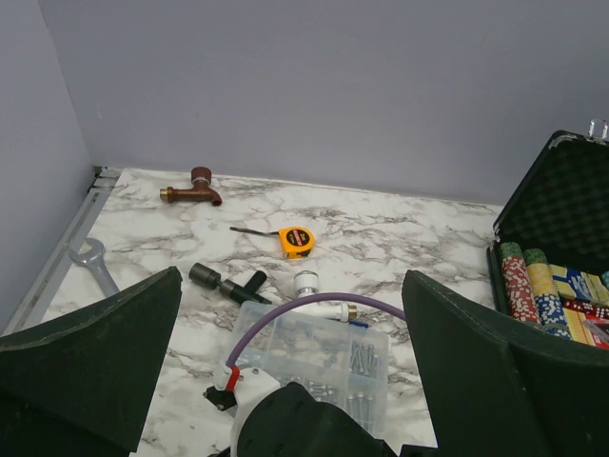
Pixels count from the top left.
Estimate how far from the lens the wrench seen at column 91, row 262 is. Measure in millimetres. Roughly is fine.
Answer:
554 mm
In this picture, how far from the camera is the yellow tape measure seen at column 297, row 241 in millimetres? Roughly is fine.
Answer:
627 mm
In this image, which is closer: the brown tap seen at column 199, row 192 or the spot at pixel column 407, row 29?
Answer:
the spot at pixel column 407, row 29
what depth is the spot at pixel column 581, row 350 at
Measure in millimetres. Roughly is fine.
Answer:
70 mm
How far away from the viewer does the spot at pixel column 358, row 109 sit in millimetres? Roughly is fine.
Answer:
655 mm
